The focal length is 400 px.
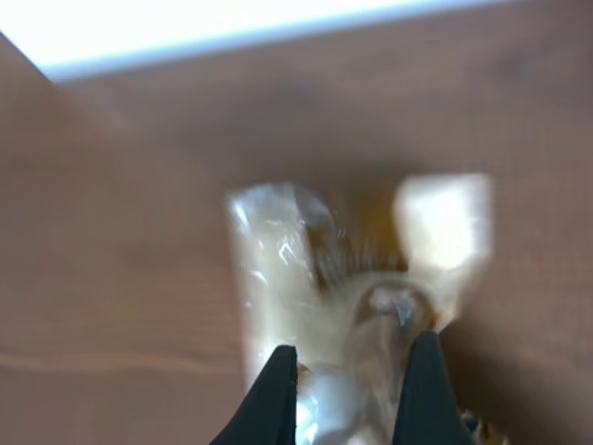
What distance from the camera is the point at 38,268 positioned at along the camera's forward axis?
380mm

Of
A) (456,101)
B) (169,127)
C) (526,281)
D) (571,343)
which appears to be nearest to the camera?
(571,343)

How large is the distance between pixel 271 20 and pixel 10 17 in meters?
0.29

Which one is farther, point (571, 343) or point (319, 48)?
point (319, 48)

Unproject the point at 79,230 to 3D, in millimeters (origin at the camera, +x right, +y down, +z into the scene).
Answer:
(-211, 8, 390)

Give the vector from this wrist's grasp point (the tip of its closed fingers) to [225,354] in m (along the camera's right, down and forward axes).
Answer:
(-0.054, 0.066, 0.209)

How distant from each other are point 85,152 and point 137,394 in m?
0.27

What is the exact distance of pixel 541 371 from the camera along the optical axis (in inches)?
9.97

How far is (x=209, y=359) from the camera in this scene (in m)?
0.30

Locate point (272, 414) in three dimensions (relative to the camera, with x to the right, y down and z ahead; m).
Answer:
(-0.004, 0.032, 0.066)

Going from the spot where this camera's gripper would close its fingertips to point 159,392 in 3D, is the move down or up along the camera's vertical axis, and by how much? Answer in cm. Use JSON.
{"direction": "down", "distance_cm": 9.4}

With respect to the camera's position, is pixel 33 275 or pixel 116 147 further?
pixel 116 147

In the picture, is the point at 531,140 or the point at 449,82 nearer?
the point at 531,140

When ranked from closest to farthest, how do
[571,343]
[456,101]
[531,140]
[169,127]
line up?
[571,343] < [531,140] < [456,101] < [169,127]

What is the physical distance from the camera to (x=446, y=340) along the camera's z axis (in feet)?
0.90

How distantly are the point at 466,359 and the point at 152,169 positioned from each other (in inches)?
12.85

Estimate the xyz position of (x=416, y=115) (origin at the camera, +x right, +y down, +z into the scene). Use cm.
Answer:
(10.9, -9.7, 36.2)

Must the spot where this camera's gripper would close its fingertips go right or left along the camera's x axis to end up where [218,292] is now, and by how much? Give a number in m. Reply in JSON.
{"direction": "left", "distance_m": 0.064}

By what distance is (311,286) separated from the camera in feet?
1.01

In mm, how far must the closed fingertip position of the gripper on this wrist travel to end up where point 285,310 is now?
212

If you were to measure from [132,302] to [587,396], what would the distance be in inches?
13.21

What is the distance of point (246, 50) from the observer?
453 mm

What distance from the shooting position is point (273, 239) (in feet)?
1.09

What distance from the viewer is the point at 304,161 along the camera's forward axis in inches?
14.47

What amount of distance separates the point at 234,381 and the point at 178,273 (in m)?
0.10

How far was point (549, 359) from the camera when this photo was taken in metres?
0.26

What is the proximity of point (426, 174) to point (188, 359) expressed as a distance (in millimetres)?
241
